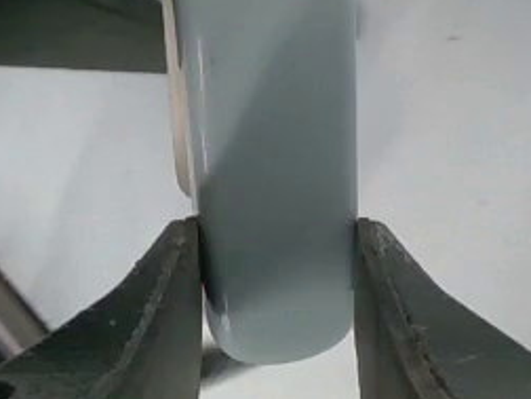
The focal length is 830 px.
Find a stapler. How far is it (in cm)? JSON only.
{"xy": [268, 36], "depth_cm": 12.5}
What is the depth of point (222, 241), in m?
0.134
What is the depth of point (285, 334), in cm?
14.1
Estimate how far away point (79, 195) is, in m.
0.388
